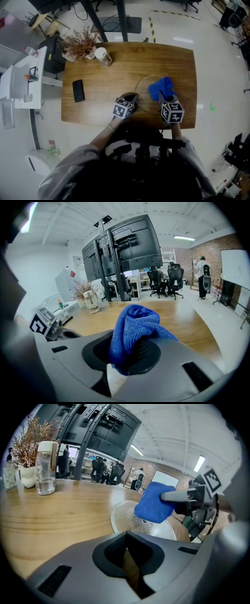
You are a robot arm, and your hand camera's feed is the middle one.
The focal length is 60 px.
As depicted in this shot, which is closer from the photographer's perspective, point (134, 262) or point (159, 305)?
point (159, 305)

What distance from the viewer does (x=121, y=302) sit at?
48.6cm

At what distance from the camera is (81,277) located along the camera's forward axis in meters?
1.61

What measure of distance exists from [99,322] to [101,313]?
0.09 meters

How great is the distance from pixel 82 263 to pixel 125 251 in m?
2.21

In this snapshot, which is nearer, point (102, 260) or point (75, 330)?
point (75, 330)

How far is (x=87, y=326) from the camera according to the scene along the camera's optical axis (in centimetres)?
27.8

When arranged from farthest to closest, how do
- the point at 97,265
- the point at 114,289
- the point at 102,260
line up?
the point at 114,289, the point at 97,265, the point at 102,260

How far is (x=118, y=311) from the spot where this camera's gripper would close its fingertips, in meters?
0.26

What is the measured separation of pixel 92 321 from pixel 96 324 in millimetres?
52

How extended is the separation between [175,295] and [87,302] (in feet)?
9.22

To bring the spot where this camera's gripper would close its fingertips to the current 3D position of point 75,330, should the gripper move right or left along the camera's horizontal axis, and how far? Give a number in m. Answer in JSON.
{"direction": "left", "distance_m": 0.260}

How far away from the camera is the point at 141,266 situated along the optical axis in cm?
51.5

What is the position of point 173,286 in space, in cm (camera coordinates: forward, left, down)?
(151.5, -156.9, -47.0)

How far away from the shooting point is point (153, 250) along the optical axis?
0.43 meters

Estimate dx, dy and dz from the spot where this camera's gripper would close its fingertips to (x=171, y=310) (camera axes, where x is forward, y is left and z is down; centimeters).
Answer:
(14.7, -25.2, -0.5)

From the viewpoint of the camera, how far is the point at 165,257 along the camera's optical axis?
2.23 metres

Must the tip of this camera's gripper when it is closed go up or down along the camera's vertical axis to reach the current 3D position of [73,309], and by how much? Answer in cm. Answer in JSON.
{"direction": "down", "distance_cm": 4.2}

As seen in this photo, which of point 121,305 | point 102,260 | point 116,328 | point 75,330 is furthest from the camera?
point 102,260

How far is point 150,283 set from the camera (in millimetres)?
2072

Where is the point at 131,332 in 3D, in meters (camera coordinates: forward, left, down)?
(0.082, -0.012, 0.046)

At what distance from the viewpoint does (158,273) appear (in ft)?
5.34

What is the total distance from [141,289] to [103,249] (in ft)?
9.28

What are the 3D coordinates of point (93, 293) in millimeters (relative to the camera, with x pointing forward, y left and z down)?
(386, 213, -52)

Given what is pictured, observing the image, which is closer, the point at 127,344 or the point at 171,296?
the point at 127,344

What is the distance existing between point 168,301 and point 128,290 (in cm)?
175.6

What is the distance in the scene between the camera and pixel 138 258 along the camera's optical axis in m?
0.50
